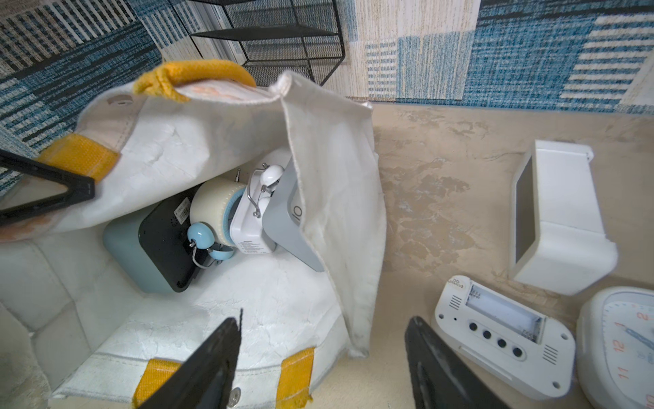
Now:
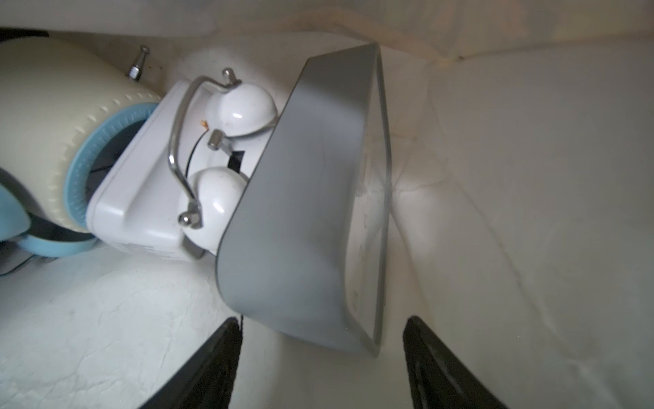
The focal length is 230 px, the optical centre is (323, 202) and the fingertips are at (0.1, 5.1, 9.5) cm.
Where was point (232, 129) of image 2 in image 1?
[268, 183]
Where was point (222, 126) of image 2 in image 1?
[264, 183]
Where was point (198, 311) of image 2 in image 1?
[273, 270]
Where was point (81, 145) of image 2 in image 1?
[225, 208]
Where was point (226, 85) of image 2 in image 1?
[264, 168]
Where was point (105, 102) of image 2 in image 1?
[229, 191]
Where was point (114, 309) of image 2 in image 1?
[242, 274]
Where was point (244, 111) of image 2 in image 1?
[272, 174]
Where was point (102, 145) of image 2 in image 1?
[230, 207]
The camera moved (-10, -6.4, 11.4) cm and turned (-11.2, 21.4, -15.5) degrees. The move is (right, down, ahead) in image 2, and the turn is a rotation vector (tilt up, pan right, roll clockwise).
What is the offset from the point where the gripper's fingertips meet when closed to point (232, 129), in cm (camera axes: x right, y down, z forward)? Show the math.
Same point in image 1: (268, 183)
Lens distortion: small
With the camera's turn undone = (268, 183) rotated by (11.2, -21.4, 15.5) degrees = (175, 97)
Shift in x = 175 - 232 = -57 px
Pixels from centre = 175 - 323 = -148 px
Depth = (focal length * move right - pixels from centre * move ahead) / shift = (230 * (-10) - (-148) * 11.4) / (-57) = (-2300 - (-1687.2)) / (-57) = -612.8 / (-57) = 10.8 cm
Right of the camera ≈ -4.2 cm
Down from the camera ≈ -3.2 cm
From the fingertips = (right, down, depth) - fingertips = (-4.2, -3.2, 10.8) - (0.1, 5.1, 9.5) = (-4.3, -8.3, 1.3) cm
Between the fingers? no
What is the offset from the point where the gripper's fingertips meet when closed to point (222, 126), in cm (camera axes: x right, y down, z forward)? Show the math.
Same point in image 1: (264, 183)
Lens distortion: small
With the camera's turn undone = (264, 183) rotated by (11.2, -21.4, 15.5) degrees = (169, 95)
Shift in x = 169 - 222 = -53 px
Pixels from centre = 169 - 323 = -154 px
Depth = (focal length * move right - pixels from centre * move ahead) / shift = (230 * (-10) - (-154) * 11.4) / (-53) = (-2300 - (-1755.6)) / (-53) = -544.4 / (-53) = 10.3 cm
Right of the camera ≈ -4.5 cm
Down from the camera ≈ -3.1 cm
From the fingertips = (right, down, depth) - fingertips = (-4.5, -3.1, 10.3) - (0.1, 5.1, 9.5) = (-4.6, -8.2, 0.8) cm
Between the fingers? no
